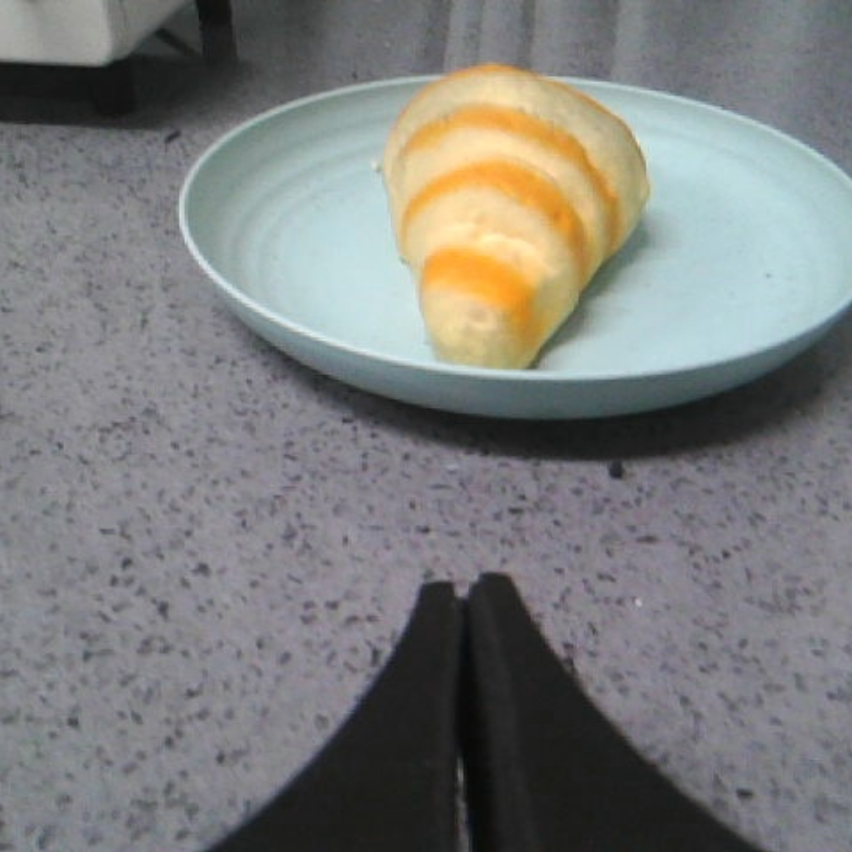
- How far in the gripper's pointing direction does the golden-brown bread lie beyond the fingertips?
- That'd be 14.0 centimetres.
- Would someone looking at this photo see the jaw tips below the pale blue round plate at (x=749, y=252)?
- Yes.
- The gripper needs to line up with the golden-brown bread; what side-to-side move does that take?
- 1.3 centimetres right, more or less.
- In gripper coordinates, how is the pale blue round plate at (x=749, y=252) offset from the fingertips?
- Estimate: 9.1 centimetres right, 1.9 centimetres up and 18.1 centimetres forward.
